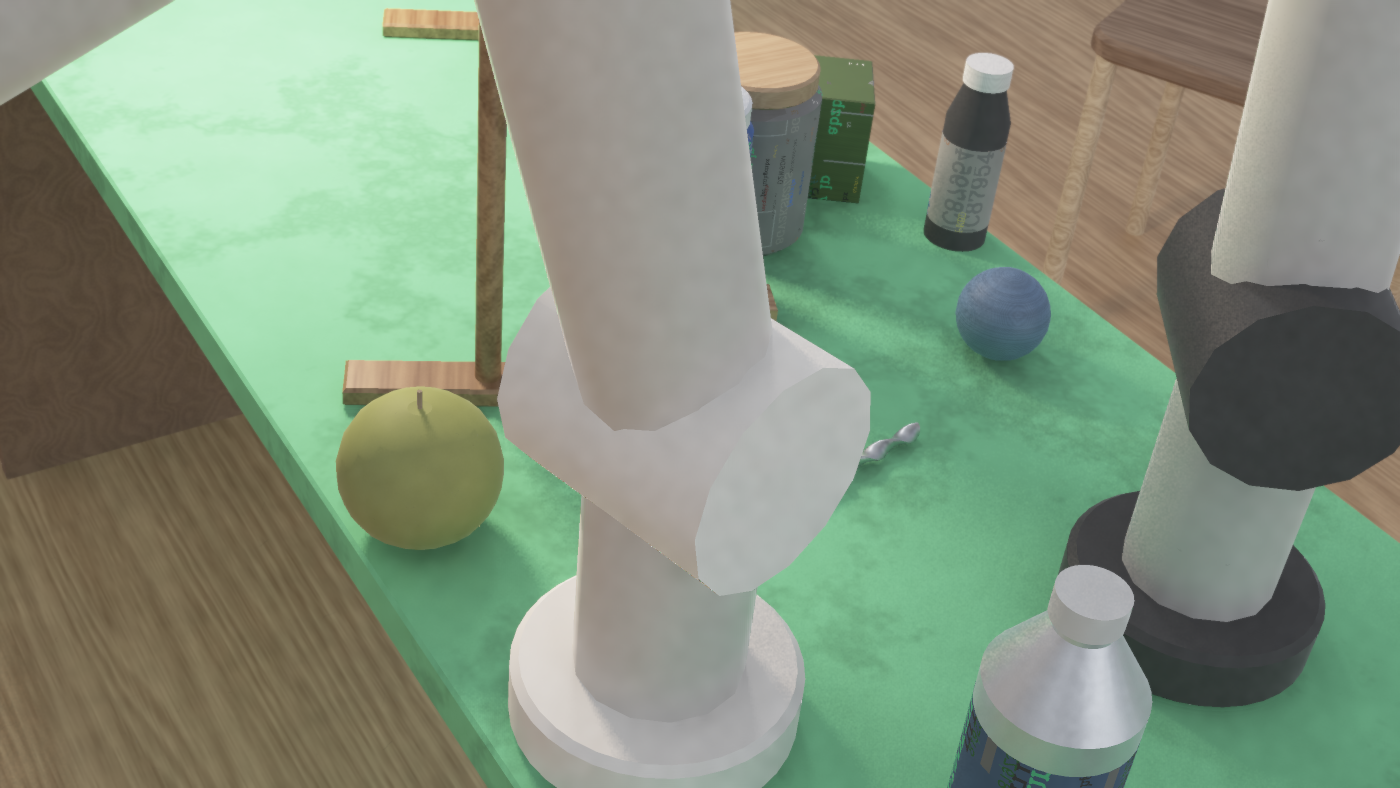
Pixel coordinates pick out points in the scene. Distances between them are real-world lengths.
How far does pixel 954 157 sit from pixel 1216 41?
1113 mm

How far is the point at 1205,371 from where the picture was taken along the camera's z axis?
72.1cm

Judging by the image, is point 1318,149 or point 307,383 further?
point 307,383

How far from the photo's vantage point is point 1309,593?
84.9 cm

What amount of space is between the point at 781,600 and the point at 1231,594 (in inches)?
8.55

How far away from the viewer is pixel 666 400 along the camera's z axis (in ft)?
2.05

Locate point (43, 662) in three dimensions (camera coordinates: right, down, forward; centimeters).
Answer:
(-66.4, 27.2, 173.2)

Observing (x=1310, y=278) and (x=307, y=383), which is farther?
(x=307, y=383)

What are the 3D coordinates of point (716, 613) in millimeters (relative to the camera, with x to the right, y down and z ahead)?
(7, 91, 712)

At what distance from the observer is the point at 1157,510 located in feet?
2.67

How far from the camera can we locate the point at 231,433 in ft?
6.70

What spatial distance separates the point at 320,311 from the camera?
40.32 inches

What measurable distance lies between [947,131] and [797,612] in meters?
0.39

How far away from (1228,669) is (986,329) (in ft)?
0.91

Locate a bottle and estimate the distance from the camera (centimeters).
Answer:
[970, 156], 110.0 centimeters

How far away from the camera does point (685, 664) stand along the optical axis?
72.4 centimetres

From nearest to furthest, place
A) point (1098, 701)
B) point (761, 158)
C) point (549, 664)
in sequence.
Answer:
1. point (1098, 701)
2. point (549, 664)
3. point (761, 158)

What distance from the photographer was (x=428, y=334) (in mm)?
1015
